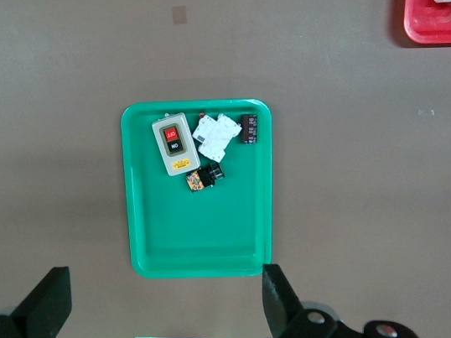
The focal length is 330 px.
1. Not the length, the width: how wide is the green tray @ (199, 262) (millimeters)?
approx. 270 mm
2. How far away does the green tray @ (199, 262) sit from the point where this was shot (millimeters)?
approx. 632 mm
